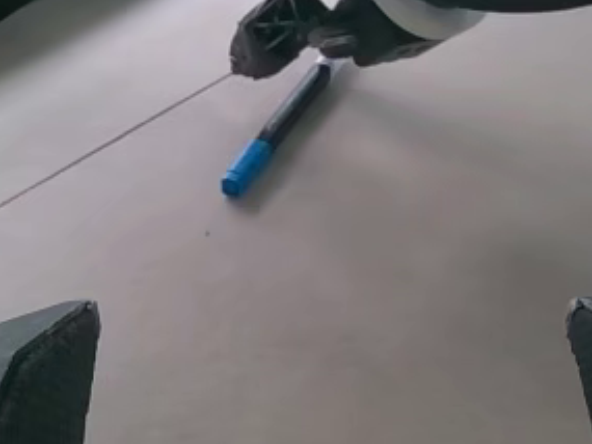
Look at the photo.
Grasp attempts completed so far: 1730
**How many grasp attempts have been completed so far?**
1730 grasp attempts

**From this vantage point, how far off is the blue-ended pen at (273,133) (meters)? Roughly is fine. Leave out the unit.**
0.37

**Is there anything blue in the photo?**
Yes, there is something with a bright blue end.

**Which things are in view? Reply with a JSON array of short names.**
["blue-ended pen", "black and white mechanical part", "dark gripper fingers", "pale surface"]

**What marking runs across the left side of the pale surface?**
A thin, dark, straight line runs diagonally across it.

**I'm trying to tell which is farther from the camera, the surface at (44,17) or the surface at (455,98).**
surface at (44,17)

